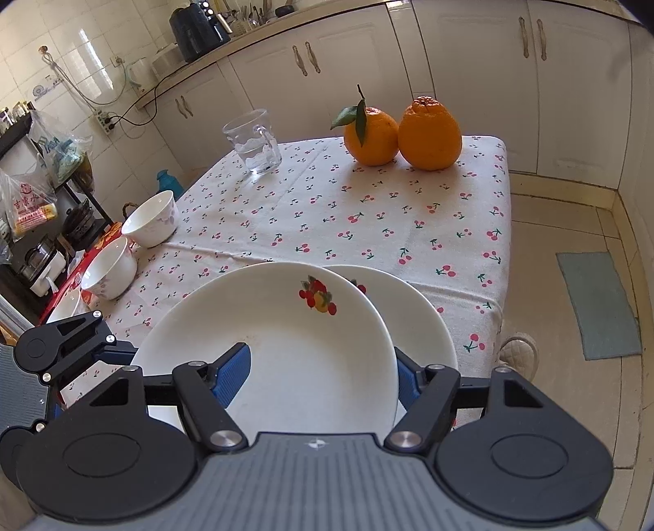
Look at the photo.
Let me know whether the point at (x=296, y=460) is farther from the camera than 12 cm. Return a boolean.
False
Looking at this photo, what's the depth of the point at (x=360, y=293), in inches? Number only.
6
